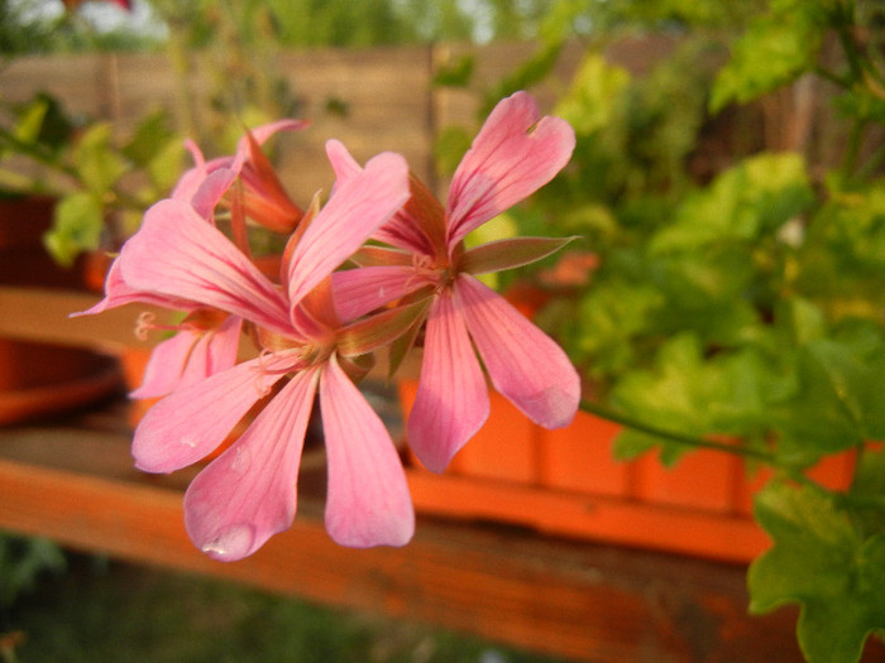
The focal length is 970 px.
- I'm wondering whether the pink flower cluster at x=336, y=327 is less wide than 3 cm.
- no
- From where this photo was taken, how far away is the pink flower cluster at x=336, y=327? No need to be exact.
- 14 cm.
- how wide the pink petal at x=360, y=469 is? No need to be exact.
- I'd estimate 1 cm.
- depth from camera for the pink petal at x=360, y=469
No need to be exact.
- Its depth is about 13 cm.
